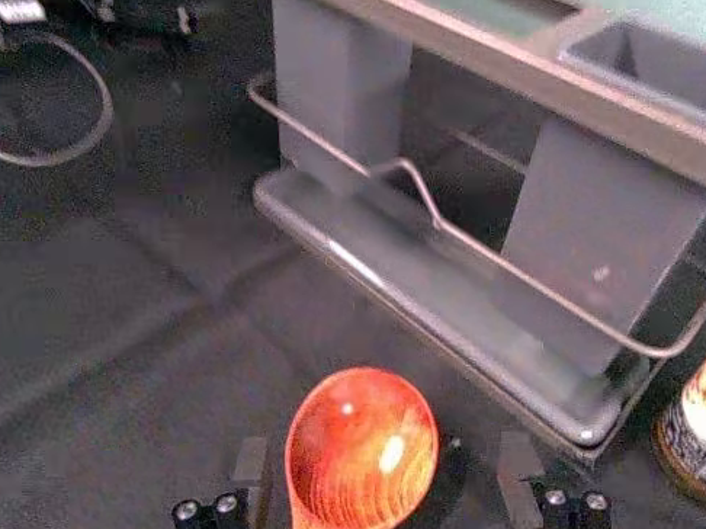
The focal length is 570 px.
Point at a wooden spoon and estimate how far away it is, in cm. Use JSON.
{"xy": [362, 445], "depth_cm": 24.3}
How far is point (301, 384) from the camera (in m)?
0.279
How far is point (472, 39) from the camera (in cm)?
19.1
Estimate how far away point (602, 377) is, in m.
0.262
